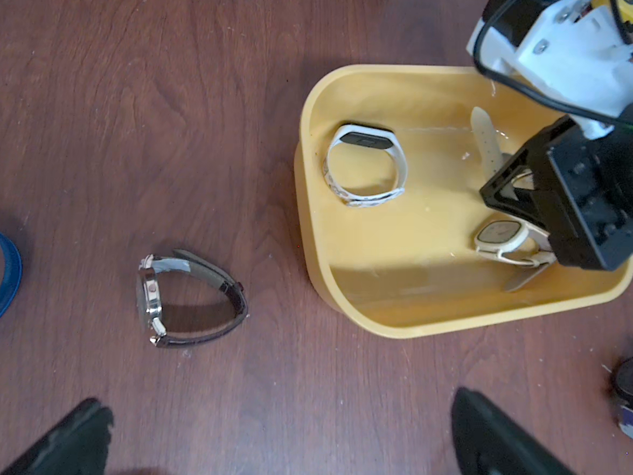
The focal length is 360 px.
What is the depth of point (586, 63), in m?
0.196
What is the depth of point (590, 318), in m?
0.312
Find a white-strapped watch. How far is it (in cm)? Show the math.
Pixel: (352, 133)
Edges: (358, 206), (373, 127)
Apparent span = sqrt((373 - 358)**2 + (206 - 127)**2) = 80 px
Actual span ~ 6.1 cm
Depth = focal length * actual span / apparent span = 360 * 6.1 / 80 = 27.4 cm
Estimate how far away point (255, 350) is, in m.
0.244
